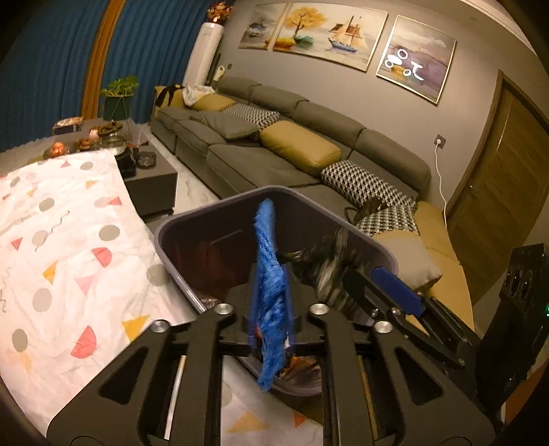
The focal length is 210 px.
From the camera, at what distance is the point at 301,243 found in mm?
339

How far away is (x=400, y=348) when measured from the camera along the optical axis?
0.052 metres

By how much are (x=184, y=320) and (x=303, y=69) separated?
91.12 inches

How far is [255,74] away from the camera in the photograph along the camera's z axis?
7.028ft

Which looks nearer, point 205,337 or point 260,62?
point 205,337

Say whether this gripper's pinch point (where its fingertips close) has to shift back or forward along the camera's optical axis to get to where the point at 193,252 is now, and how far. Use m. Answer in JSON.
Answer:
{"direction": "forward", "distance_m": 0.128}

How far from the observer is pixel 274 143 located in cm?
158.0

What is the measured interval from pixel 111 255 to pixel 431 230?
46.05 inches

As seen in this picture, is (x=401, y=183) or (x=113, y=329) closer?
(x=113, y=329)

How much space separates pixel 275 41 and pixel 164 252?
105.87 inches

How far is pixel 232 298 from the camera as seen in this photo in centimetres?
8.9

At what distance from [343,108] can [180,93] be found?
6.134 ft

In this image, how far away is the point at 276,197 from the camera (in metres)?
0.337

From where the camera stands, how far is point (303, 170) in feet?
4.809

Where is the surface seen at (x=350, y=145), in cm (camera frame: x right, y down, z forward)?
(62.1, -58.3, 152.0)

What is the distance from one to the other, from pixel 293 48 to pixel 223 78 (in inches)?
41.32

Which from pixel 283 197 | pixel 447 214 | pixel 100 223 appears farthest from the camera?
pixel 447 214

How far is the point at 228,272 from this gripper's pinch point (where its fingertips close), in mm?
227

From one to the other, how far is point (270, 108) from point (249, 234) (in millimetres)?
1909

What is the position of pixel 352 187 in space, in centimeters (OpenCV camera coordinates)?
(50.2, -19.3, 123.5)

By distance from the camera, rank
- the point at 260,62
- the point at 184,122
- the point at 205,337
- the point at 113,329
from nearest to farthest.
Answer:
the point at 205,337 → the point at 113,329 → the point at 184,122 → the point at 260,62

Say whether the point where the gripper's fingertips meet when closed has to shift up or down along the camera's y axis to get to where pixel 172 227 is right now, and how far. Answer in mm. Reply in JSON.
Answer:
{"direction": "up", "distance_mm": 25}

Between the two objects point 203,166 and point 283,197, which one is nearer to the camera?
point 283,197

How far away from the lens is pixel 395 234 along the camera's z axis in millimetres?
579

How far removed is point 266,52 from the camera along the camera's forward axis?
194.4 centimetres

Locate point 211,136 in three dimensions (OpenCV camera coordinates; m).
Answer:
(-0.465, -0.633, 1.479)

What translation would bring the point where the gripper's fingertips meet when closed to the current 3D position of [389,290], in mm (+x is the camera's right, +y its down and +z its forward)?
(98, 25, 17)
